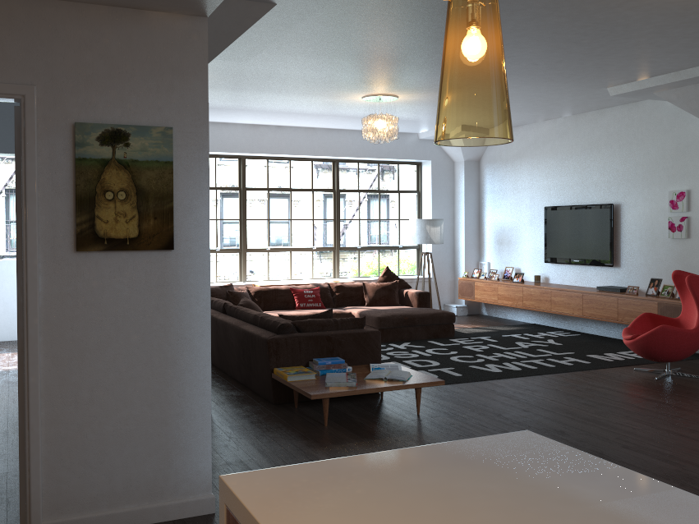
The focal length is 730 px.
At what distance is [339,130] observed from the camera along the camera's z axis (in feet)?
37.2

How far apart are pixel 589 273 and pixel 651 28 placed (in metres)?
4.73

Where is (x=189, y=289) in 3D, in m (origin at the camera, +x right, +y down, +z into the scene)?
(-0.80, 0.14, 3.63)

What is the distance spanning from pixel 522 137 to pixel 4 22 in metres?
8.93

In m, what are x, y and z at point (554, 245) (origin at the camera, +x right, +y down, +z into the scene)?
(2.91, -0.23, 10.40)

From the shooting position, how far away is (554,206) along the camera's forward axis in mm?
10369

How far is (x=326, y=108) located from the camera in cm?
932

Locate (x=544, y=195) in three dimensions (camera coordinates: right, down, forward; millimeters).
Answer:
(2846, -969, 10670)

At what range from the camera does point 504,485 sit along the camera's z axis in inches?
64.9

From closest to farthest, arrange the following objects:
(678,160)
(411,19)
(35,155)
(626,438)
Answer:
(35,155) < (626,438) < (411,19) < (678,160)

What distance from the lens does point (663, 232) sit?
876 cm

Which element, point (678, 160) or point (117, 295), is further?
point (678, 160)

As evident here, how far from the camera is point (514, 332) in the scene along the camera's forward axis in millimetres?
10017

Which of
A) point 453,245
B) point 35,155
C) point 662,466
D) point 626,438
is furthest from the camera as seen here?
point 453,245

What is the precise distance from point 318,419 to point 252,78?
12.2 feet

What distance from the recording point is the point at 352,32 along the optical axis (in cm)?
572

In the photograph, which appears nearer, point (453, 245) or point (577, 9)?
point (577, 9)

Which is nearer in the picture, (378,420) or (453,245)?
(378,420)

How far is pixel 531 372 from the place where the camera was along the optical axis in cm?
725

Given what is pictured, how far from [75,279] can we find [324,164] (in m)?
8.47

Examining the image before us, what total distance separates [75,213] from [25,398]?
875 millimetres

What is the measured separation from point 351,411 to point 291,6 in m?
3.06

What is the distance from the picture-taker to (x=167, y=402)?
3609 millimetres
